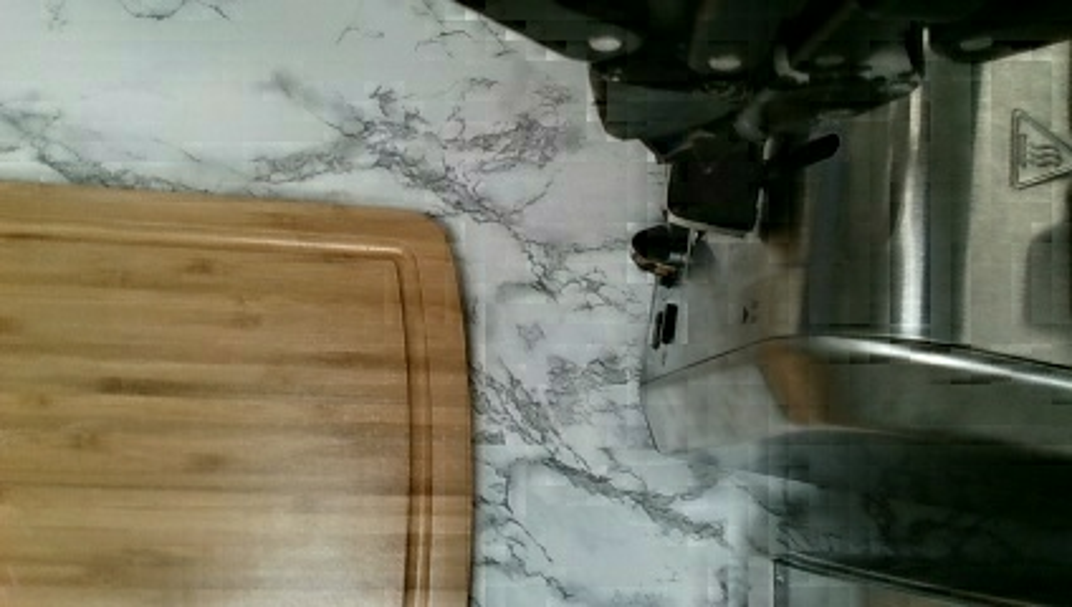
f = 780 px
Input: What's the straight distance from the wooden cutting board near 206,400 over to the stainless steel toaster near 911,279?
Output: 0.27 m
